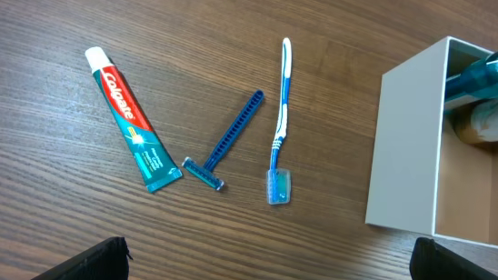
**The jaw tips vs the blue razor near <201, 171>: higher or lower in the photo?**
In the photo, the jaw tips appear lower than the blue razor near <201, 171>.

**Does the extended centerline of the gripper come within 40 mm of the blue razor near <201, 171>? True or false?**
False

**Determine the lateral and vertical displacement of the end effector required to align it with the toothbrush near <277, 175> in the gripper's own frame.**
The sideways and vertical offset from the gripper's axis to the toothbrush near <277, 175> is 0.7 cm to the right and 9.1 cm down.

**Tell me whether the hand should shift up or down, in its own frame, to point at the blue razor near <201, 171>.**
In the gripper's own frame, the vertical direction toward the blue razor near <201, 171> is down.

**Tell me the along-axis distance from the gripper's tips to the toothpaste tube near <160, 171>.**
The axial distance from the jaws to the toothpaste tube near <160, 171> is 17.3 cm.

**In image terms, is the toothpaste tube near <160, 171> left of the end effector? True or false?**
True

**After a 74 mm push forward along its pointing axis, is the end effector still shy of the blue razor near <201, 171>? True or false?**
True

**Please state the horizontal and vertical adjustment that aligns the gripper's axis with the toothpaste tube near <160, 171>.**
The alignment correction needed for the toothpaste tube near <160, 171> in the end effector's frame is 10.6 cm to the left and 7.2 cm down.

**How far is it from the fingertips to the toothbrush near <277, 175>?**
The distance separating the toothbrush near <277, 175> from the fingertips is 21.8 cm.

